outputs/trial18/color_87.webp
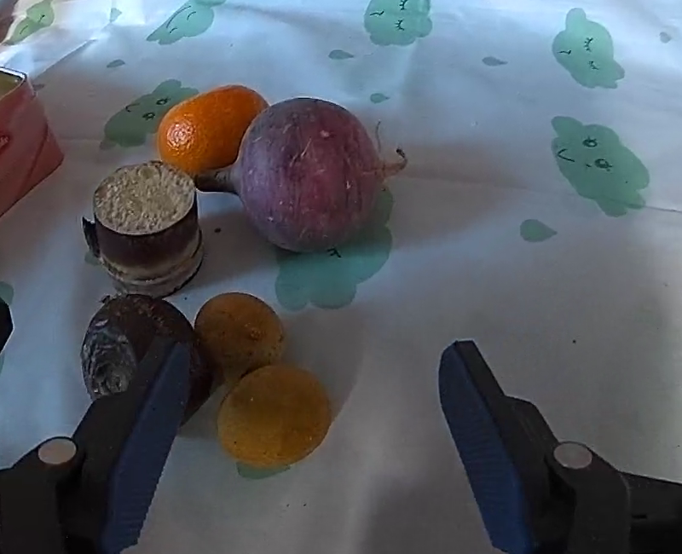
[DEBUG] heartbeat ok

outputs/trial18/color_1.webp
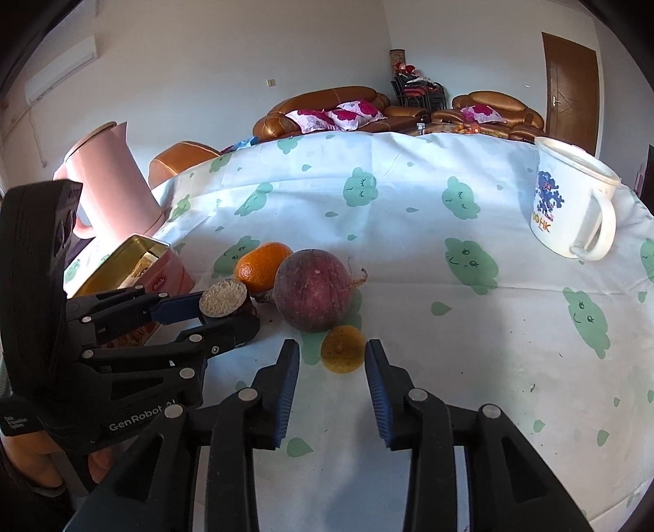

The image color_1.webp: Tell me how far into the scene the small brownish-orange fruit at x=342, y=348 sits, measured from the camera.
Roughly 0.124 metres from the viewpoint.

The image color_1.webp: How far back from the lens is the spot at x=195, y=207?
Around 0.369 metres.

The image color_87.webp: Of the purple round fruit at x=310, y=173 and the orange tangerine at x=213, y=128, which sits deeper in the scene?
The orange tangerine is deeper.

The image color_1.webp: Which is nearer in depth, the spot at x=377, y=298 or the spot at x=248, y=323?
Looks like the spot at x=248, y=323.

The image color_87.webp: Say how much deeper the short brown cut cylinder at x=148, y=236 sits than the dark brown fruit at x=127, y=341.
Approximately 0.028 metres.

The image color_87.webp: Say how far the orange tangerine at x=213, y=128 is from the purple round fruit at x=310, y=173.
Around 0.052 metres, point to point.

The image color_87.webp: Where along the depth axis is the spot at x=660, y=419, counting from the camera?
Roughly 0.131 metres from the viewpoint.

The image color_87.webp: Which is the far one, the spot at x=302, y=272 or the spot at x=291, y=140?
Farther: the spot at x=302, y=272

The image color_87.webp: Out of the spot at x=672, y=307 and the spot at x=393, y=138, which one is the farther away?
Looks like the spot at x=393, y=138.

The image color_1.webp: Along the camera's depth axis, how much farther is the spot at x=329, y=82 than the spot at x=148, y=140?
0.920 metres more distance.

